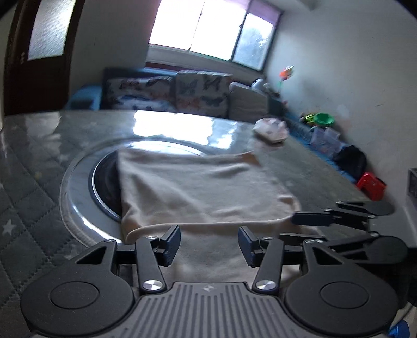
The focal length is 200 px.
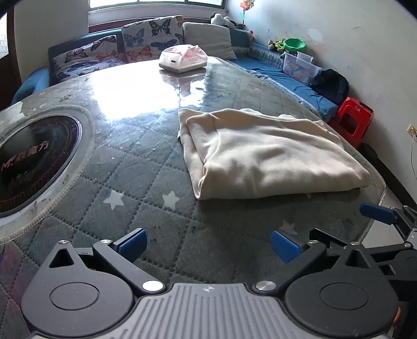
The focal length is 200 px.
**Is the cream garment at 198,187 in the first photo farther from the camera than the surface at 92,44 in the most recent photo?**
No.

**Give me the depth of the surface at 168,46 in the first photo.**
About 2.12 meters.

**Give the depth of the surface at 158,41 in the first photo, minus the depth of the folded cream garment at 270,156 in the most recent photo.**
1.80 meters.

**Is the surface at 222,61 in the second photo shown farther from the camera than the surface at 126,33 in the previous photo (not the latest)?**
No.

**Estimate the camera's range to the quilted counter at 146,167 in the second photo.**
About 0.22 meters.

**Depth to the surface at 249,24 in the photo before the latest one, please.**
About 2.30 meters.

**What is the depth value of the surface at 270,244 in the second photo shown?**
About 0.17 meters.

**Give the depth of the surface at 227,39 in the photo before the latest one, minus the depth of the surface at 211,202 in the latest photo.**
2.18 meters.

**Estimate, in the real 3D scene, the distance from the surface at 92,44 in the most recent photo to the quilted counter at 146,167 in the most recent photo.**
About 1.74 meters.

